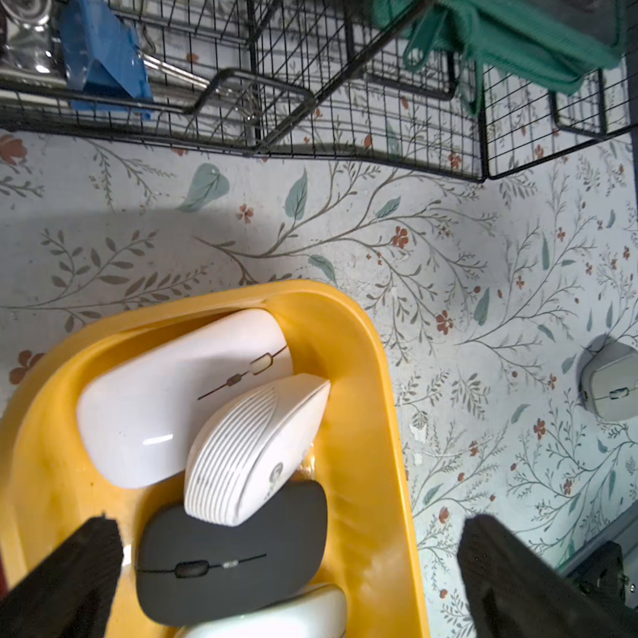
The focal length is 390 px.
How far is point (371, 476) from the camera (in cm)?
21.2
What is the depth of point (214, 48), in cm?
21.7
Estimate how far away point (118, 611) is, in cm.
19.0
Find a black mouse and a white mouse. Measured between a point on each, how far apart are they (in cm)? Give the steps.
Black mouse: at (210, 571), depth ≈ 18.8 cm
White mouse: at (148, 403), depth ≈ 17.6 cm
Difference in the image plane ≈ 8.3 cm
Depth difference = 18.8 − 17.6 = 1.2 cm
Straight-line distance = √(difference in the image plane² + depth difference²) = √(8.3² + 1.2²) = 8.4 cm
